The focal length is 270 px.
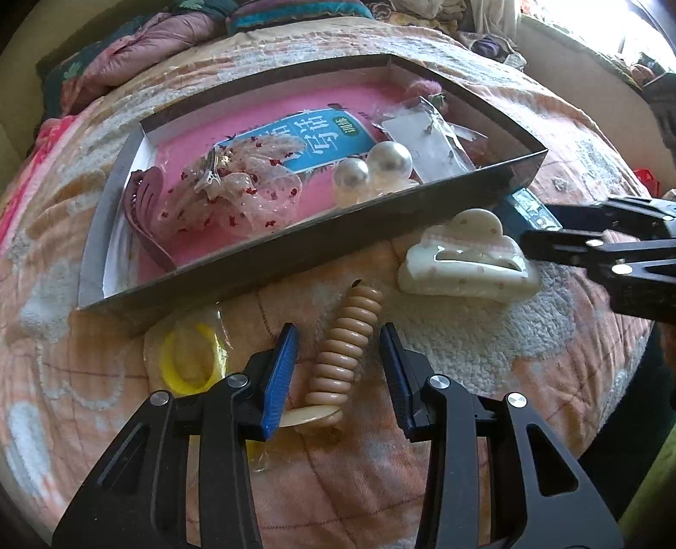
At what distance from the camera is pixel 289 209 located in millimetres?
134

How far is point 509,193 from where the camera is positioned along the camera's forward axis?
0.14 metres

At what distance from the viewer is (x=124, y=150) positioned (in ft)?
0.52

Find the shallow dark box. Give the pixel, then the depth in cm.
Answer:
(294, 247), 10.9 cm

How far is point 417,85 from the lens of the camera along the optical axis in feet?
0.59

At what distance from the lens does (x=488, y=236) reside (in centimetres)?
11.6

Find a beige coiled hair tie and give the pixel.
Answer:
[360, 307]

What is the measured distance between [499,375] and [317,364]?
0.09 m

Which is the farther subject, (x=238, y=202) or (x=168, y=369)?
(x=238, y=202)

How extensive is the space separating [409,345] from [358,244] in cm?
5.4

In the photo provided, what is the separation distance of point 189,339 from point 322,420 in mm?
70

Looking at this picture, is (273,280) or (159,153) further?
(159,153)

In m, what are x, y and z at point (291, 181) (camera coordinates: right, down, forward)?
(-0.025, -0.051, 0.137)

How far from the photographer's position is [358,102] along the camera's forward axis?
223 mm

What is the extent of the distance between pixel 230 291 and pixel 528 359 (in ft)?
0.52

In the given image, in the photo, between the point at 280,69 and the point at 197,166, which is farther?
the point at 280,69

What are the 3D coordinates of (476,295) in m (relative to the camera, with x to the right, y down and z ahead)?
(0.070, 0.011, 0.120)

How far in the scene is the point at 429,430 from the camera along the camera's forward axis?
0.212 ft

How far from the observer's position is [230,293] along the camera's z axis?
0.390ft
